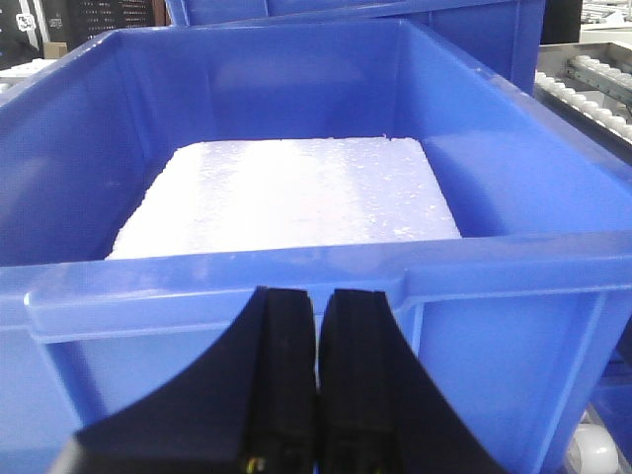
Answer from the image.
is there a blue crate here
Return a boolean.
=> true
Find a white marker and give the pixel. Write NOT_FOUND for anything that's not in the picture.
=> NOT_FOUND
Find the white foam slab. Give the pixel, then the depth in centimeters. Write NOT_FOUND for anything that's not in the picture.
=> column 286, row 197, 39.8 centimetres
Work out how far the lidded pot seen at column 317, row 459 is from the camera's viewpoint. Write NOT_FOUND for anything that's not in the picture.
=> NOT_FOUND
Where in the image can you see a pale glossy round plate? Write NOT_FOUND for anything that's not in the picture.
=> NOT_FOUND
